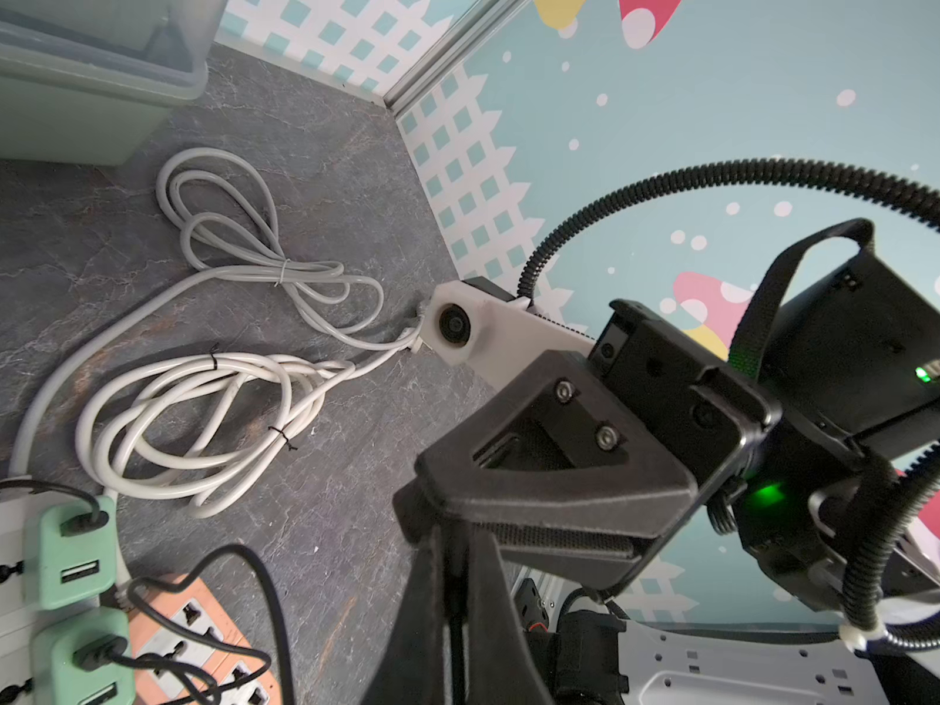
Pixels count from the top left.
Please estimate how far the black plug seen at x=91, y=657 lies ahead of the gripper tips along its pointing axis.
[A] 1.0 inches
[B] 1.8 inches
A
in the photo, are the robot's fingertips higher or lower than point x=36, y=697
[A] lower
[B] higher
B
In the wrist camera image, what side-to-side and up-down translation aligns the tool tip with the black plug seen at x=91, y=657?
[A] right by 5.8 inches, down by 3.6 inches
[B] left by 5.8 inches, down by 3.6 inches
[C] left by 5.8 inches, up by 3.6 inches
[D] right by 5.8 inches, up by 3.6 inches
B
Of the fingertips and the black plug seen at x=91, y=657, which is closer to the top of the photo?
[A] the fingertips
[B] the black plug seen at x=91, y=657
A
